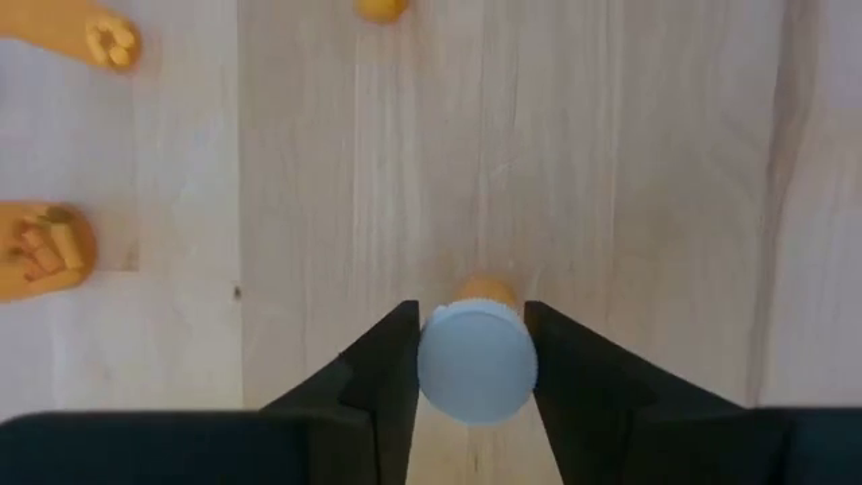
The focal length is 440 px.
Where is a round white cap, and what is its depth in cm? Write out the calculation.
Position in the image: (477, 350)
Opposite edges: (477, 299), (477, 423)
Size in the image = 423 - 299 = 124 px
Physical size ~ 2.7 cm
Distance from the camera = focal length * physical size / size in the image = 440 * 2.7 / 124 = 9.6 cm
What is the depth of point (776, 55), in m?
0.136
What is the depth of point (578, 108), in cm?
14.7
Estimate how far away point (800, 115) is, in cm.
13.6
